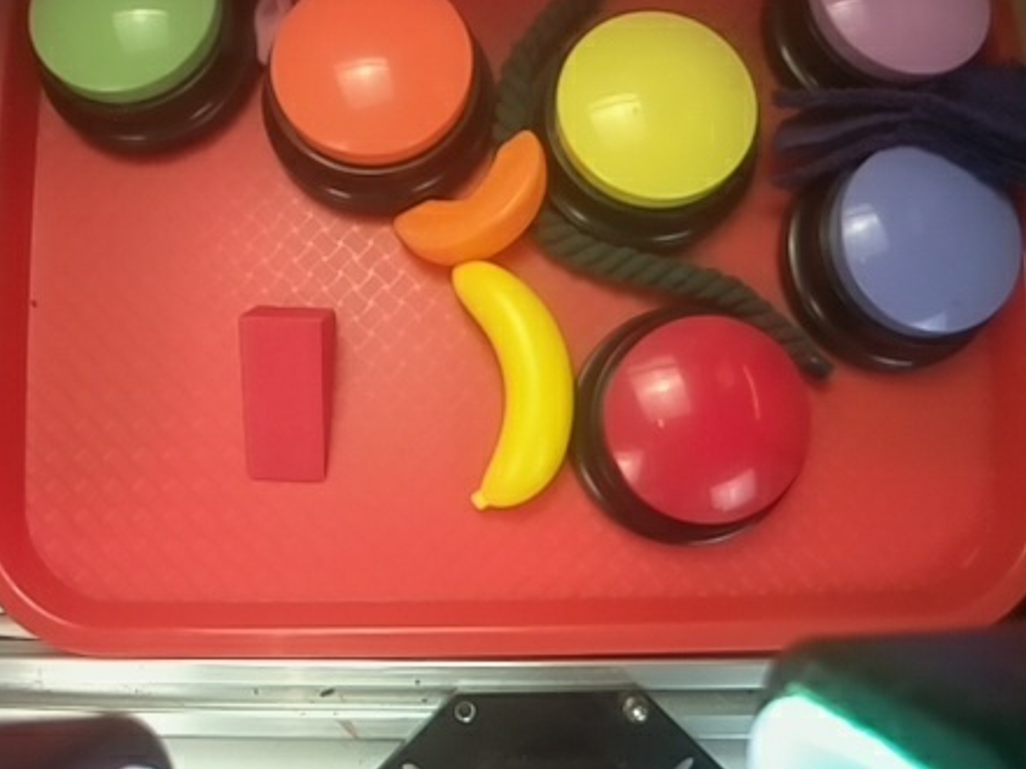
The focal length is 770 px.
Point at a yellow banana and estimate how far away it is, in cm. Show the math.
Pixel: (525, 383)
Opposite edges: (507, 270), (528, 500)
Span in pixels = √((528 − 507)² + (500 − 270)²) = 231 px
Real span ≈ 8.2 cm
Distance = focal length × real span ÷ span in pixels = 770 × 8.2 ÷ 231 = 27.3 cm
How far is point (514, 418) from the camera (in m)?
0.273
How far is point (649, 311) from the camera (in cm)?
29.2
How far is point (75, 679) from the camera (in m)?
0.282
